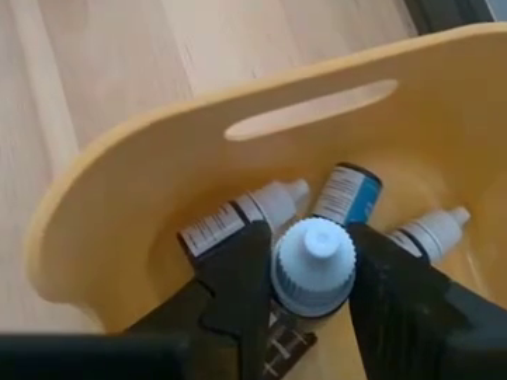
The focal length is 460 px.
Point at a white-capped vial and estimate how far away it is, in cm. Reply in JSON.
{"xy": [270, 204], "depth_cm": 15.5}
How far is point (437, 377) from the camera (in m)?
0.060
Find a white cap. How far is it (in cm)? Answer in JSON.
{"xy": [313, 264], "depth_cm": 8.2}
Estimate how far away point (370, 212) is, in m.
0.161
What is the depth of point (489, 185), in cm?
15.9
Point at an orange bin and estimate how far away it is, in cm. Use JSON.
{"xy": [497, 122], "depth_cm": 14.0}
